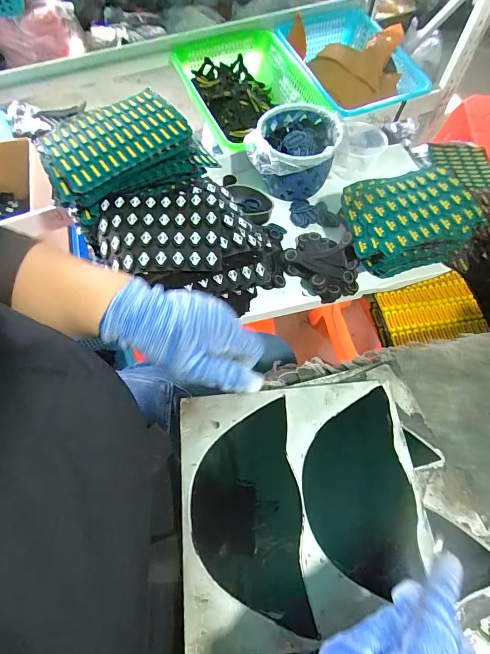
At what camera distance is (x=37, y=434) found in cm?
19.2

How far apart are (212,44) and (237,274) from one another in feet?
2.533

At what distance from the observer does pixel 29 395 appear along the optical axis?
0.196 metres

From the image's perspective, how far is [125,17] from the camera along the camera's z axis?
2.013m

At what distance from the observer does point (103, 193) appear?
53.0cm

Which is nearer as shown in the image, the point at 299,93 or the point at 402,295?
the point at 402,295

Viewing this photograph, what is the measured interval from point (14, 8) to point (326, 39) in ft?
2.703

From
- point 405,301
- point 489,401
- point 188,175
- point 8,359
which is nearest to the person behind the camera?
point 8,359

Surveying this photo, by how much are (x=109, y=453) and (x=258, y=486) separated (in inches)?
20.16

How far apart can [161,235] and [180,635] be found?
0.436 metres

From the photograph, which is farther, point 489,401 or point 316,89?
point 316,89

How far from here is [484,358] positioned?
0.389 m

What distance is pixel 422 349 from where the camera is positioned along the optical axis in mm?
403

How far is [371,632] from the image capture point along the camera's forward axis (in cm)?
21.0

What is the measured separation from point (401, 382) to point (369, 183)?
458mm

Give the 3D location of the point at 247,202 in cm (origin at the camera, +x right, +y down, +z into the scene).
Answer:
(0.6, -26.7, 76.6)

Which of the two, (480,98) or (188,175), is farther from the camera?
(480,98)

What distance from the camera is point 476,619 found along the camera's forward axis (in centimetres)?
27.1

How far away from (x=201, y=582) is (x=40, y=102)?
6.861 ft

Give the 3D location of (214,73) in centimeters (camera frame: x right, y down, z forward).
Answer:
(-8.6, -70.6, 99.4)

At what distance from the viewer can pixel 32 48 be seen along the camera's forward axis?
6.199ft

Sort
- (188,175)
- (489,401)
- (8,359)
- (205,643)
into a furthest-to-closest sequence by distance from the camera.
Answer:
(188,175) > (489,401) > (205,643) > (8,359)

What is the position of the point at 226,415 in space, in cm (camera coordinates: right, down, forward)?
(-1.7, 8.1, 32.7)
